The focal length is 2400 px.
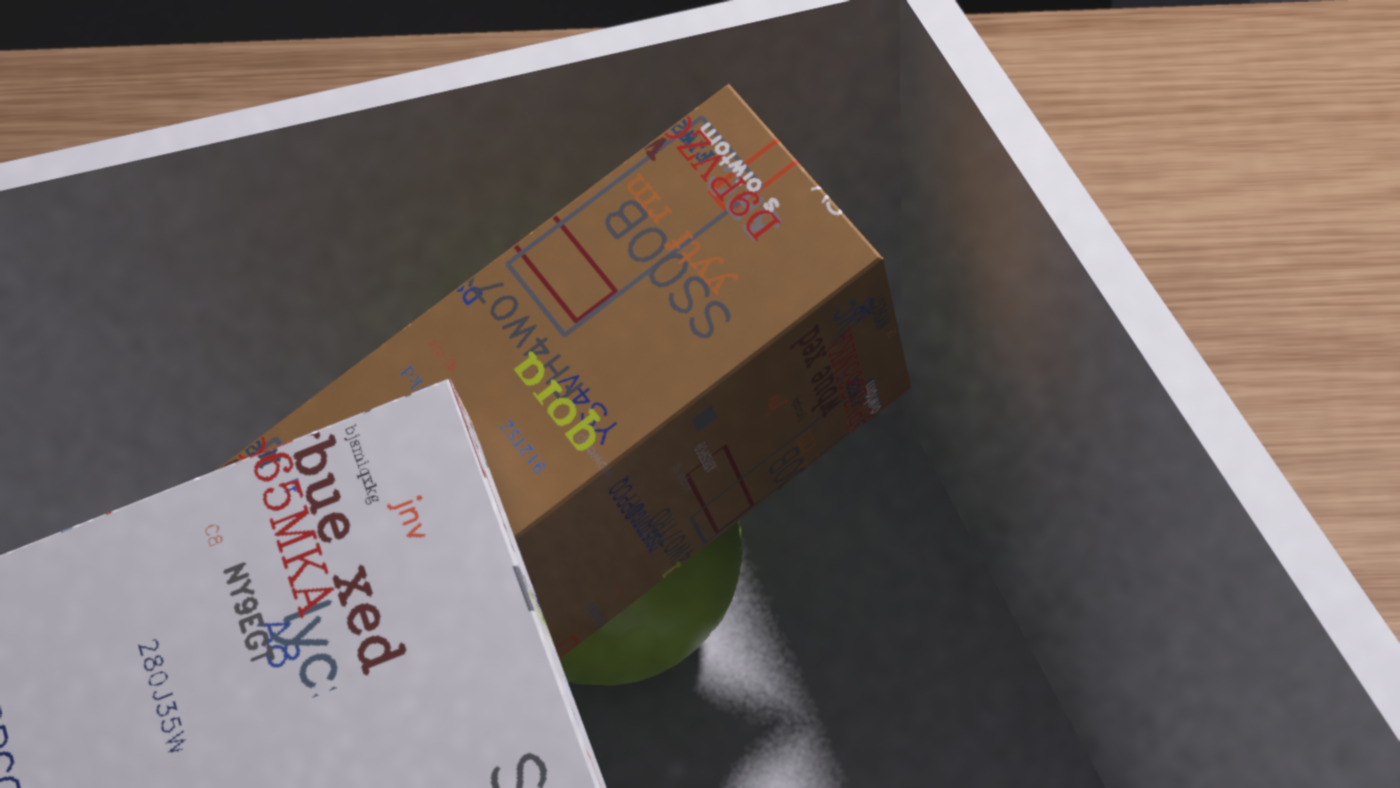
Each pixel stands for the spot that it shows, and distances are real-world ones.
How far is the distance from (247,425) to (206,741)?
0.689 feet

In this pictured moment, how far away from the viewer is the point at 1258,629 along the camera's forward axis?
1.781 feet

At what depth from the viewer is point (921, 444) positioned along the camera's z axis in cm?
79.1

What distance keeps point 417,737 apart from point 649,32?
0.244 metres

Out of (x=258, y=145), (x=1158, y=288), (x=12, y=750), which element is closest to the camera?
(x=12, y=750)

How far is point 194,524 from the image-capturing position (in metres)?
0.552

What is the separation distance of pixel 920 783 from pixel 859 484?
12.2cm

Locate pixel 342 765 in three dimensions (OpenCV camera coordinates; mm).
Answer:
(-78, 81, 523)

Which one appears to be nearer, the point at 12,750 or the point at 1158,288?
the point at 12,750

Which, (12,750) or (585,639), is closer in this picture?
(12,750)

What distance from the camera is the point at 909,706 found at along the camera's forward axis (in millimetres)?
712

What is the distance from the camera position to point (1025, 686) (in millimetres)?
714

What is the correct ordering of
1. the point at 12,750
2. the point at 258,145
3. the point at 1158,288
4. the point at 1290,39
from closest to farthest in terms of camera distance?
the point at 12,750 < the point at 258,145 < the point at 1158,288 < the point at 1290,39

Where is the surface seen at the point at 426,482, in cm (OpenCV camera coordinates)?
(-6.3, 2.0, 54.9)

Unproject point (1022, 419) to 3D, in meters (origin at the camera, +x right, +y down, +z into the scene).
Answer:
(0.091, 0.007, 0.677)

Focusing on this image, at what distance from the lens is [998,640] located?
728 millimetres

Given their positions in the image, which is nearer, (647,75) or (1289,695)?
(1289,695)

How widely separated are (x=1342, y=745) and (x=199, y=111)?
59.2cm

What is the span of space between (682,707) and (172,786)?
0.725 ft

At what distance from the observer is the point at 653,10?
2.179m

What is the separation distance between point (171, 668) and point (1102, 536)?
9.67 inches

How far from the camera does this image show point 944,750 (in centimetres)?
69.9

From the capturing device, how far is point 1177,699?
607mm
